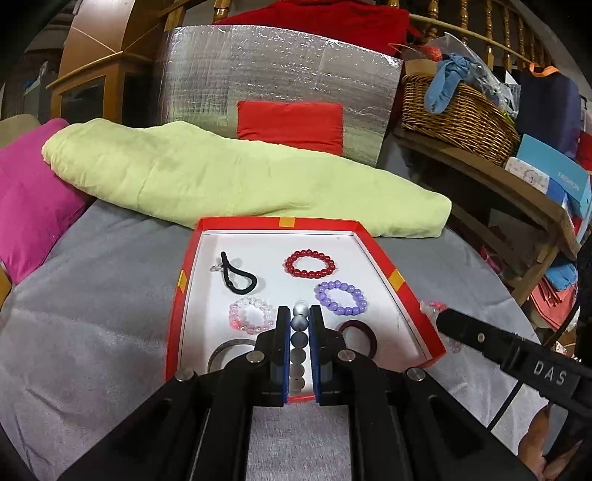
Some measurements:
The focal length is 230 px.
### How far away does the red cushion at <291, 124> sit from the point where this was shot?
about 739 mm

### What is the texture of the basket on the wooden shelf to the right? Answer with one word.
Woven

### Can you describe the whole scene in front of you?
I see a shallow white tray with a red border resting on a grey-covered surface, holding several beaded bracelets and dark bands. Behind it are a long pale green cushion, a small red cushion and a silvery foil panel. A magenta cushion sits on the left, and a wooden shelf with a basket and assorted items stands on the right, while black gripper parts fill the foreground.

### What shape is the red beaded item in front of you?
It is shaped like a ring.

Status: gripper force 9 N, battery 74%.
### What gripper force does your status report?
My status reports a gripper force of 9 N.

